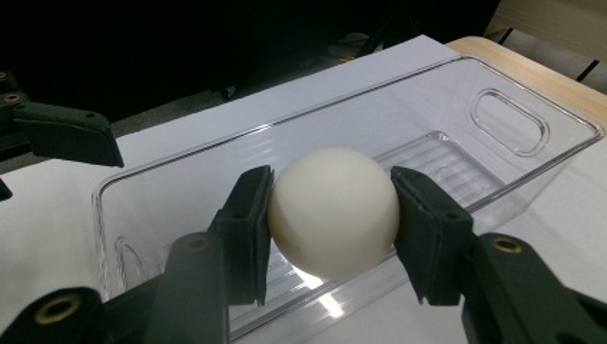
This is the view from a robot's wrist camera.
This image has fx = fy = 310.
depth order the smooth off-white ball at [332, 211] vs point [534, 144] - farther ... Point [534, 144]
